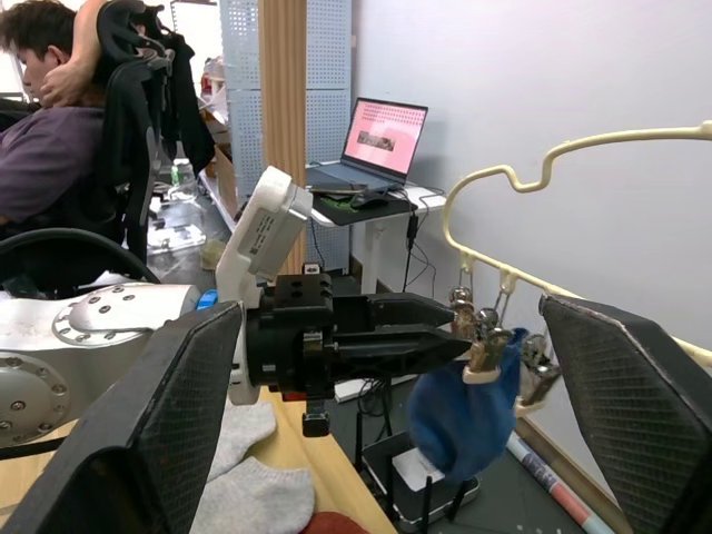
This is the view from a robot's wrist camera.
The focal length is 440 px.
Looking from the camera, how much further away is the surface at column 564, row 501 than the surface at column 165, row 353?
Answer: 40 in
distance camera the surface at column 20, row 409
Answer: 8 in
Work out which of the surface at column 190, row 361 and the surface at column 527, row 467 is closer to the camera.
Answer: the surface at column 190, row 361
